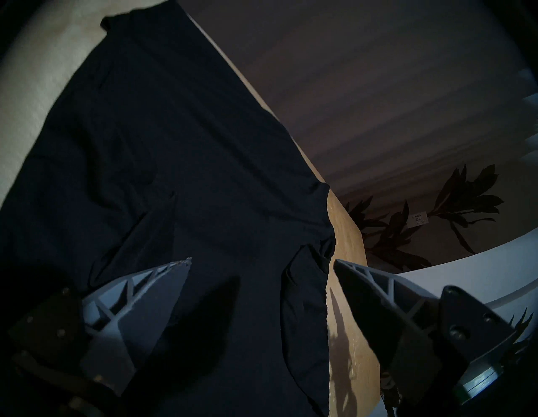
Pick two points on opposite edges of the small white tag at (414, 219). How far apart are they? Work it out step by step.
Actual size ≈ 12.9 cm
Opposite edges: (406, 222), (427, 216)
Apparent size = √((427 - 406)² + (222 - 216)²) = 22 px
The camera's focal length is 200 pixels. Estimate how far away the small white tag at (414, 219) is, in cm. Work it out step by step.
Depth = focal length · actual size / apparent size = 200 · 12.9 / 22 = 117.3 cm
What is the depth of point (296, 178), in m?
0.39
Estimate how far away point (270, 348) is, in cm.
19.8
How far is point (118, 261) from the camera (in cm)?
11.6
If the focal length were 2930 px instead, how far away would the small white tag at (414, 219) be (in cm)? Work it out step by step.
Depth = focal length · actual size / apparent size = 2930 · 12.9 / 22 = 1718.0 cm
